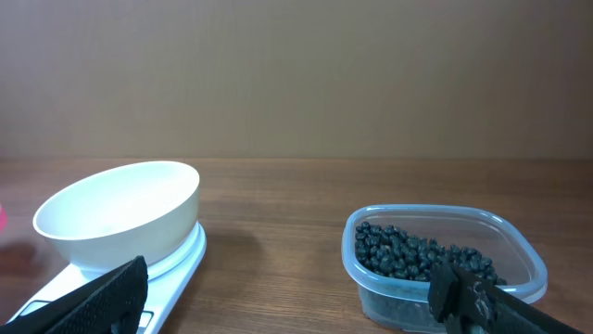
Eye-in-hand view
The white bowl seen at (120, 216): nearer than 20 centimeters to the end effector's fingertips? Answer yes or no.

No

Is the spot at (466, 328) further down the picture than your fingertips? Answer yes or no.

Yes.

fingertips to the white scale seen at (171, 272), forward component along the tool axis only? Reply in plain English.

In the gripper's forward direction, the gap from the tips to the white scale seen at (171, 272) measures 17.5 centimeters.

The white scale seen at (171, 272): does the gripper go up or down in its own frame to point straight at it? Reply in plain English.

In the end effector's frame, pointing straight at the white scale seen at (171, 272) requires the gripper to move down.

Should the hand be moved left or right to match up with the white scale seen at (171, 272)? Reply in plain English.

The lateral correction needed for the white scale seen at (171, 272) is to the left.

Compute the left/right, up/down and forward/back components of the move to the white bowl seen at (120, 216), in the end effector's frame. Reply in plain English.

Measured from the fingertips in the tool frame, the white bowl seen at (120, 216) lies 22.7 centimeters to the left, 15.1 centimeters down and 25.4 centimeters forward.

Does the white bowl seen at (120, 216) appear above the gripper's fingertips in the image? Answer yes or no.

Yes.

